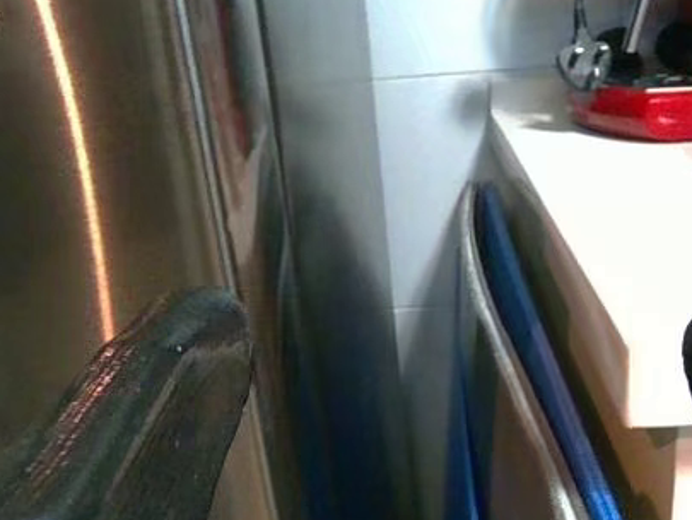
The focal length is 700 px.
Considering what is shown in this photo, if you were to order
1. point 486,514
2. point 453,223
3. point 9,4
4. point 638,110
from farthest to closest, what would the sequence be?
point 453,223 > point 638,110 > point 486,514 > point 9,4

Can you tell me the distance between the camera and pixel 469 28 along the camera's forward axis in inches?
29.08

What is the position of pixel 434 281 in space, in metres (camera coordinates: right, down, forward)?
(0.108, 0.026, 0.842)

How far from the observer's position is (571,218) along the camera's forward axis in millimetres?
383

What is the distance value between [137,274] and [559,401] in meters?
0.22

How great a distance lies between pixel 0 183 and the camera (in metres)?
0.22

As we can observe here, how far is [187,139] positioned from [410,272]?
0.64 meters

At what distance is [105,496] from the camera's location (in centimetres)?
6.3

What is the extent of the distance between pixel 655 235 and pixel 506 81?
1.489 feet

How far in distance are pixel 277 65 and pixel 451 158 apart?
536mm

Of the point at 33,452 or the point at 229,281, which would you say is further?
the point at 229,281

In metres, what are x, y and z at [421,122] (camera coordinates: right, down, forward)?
(0.084, -0.154, 0.778)

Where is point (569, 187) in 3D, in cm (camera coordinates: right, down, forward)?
(14.6, -4.7, 44.4)

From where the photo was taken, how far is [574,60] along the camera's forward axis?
0.59m

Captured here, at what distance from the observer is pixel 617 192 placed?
0.42 meters

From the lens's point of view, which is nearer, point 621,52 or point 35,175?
point 35,175

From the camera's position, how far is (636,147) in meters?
0.54

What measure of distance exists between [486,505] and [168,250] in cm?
28.8

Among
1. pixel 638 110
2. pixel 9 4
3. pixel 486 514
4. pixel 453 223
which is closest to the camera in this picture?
pixel 9 4

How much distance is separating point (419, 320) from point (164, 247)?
662 mm

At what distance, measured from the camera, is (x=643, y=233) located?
13.65 inches

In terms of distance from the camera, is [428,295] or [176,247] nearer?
[176,247]

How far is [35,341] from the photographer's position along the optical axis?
0.24 metres
